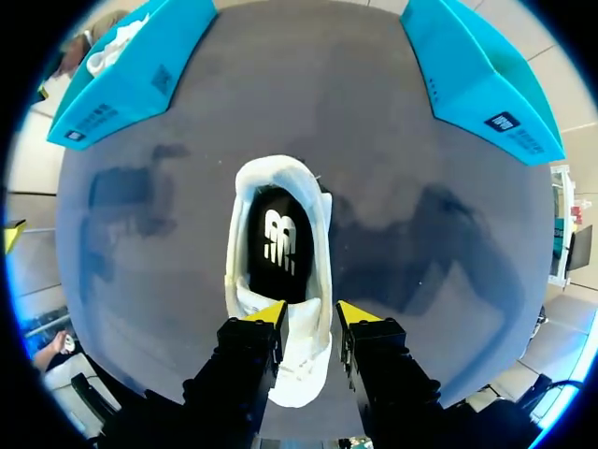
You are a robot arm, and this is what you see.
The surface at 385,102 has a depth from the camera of 8.5 inches.
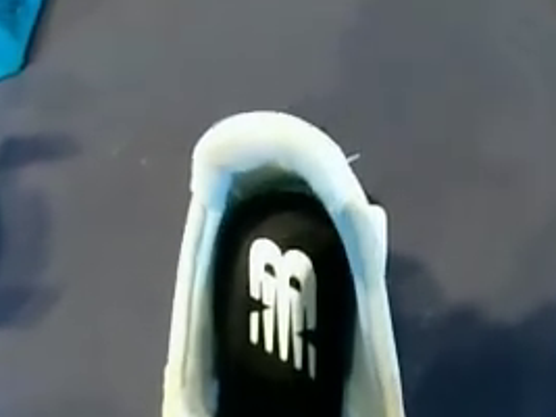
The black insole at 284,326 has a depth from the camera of 7.2 inches.
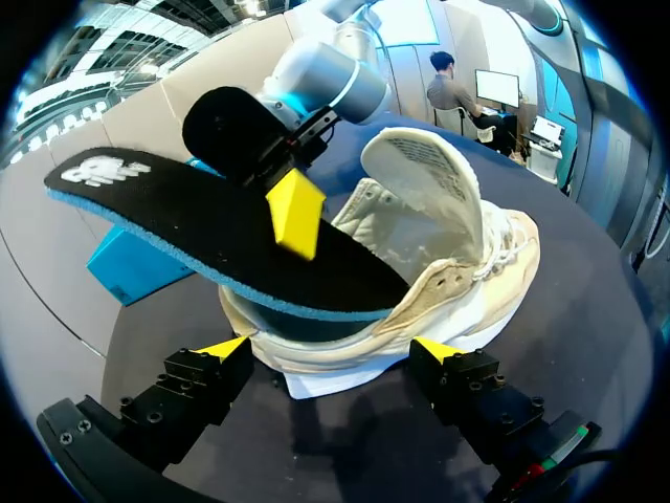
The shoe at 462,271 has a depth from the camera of 4.0 inches.
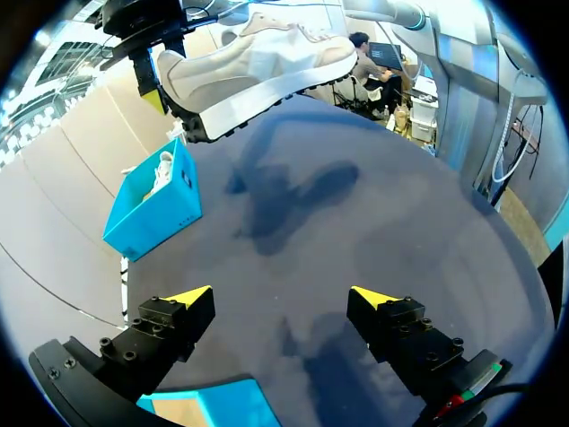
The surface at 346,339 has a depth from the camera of 9.0 inches.
